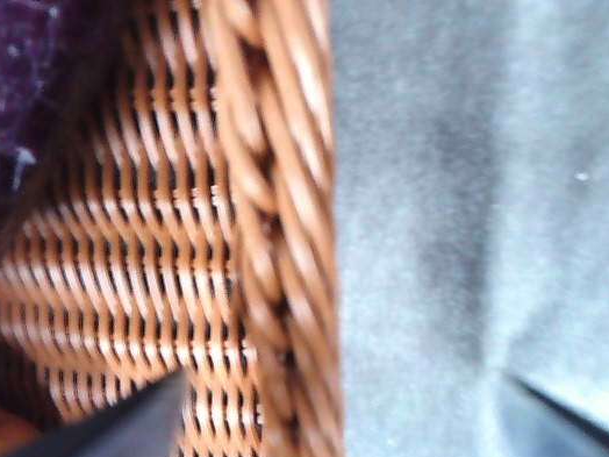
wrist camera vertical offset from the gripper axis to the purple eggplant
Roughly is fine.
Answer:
76 mm up.
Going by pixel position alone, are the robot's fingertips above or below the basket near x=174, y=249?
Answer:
Below.
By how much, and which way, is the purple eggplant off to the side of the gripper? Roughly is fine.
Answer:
55 mm to the left.
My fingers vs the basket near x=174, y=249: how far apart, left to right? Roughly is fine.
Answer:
52 mm to the left.
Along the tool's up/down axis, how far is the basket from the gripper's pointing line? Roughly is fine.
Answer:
24 mm up.
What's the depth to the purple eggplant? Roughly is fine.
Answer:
93 mm.
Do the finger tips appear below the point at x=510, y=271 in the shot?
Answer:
Yes.
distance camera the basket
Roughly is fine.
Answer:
155 mm.
